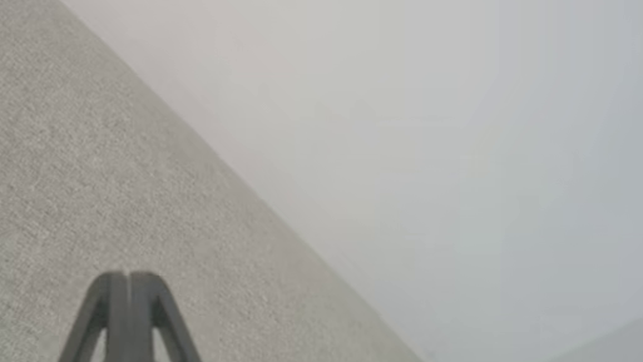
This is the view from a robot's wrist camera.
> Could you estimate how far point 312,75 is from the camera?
about 0.665 meters
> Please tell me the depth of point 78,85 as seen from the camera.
about 0.346 meters
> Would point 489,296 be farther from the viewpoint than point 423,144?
yes
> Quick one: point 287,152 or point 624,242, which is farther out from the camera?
point 624,242
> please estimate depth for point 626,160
about 0.752 meters
